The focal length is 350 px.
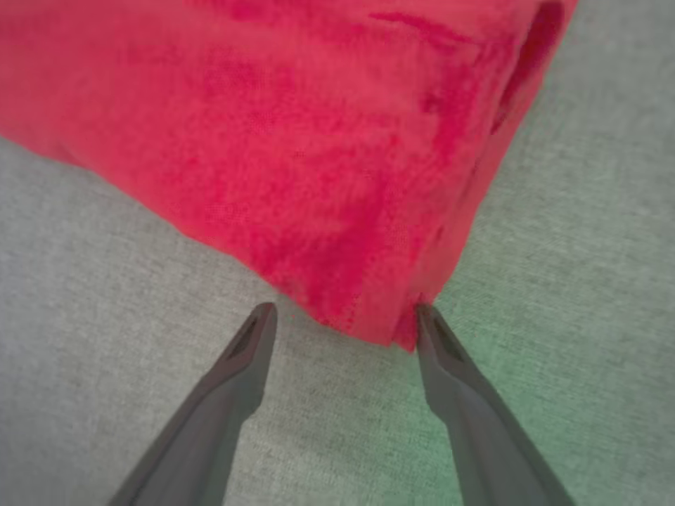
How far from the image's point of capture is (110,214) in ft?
0.403

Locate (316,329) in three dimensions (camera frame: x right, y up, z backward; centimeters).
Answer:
(-0.7, -2.6, -11.5)

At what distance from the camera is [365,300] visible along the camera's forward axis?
0.338ft

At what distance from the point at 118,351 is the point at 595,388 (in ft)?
0.530

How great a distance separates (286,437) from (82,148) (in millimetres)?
123

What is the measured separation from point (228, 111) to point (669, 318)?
0.155 meters

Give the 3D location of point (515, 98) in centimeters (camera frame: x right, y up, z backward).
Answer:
(5.2, 4.5, -10.0)

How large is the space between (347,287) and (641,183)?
0.325 ft

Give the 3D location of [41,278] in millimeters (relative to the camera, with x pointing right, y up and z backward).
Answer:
(-112, -10, -128)

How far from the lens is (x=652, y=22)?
110 mm

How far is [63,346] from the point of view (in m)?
0.126

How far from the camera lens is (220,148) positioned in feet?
0.373

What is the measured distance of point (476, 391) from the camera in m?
0.071

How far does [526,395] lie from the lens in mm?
109

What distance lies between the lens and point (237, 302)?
0.386 ft

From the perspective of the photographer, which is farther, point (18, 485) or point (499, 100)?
point (18, 485)

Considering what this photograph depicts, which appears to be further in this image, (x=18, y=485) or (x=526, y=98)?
(x=18, y=485)

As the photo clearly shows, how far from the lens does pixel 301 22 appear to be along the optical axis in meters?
0.108

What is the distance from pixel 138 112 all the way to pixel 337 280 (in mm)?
89

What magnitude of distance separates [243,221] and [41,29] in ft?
0.348
